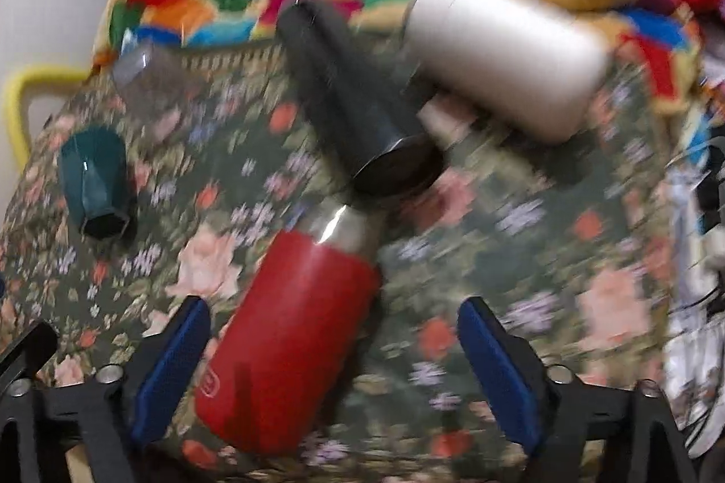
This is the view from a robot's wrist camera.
1. Width of the red flask please. A rough figure will do.
The red flask: about 6 centimetres.
2. How far into the scene is the red flask, counting from the camera? A rough figure will do.
I'd say 14 centimetres.
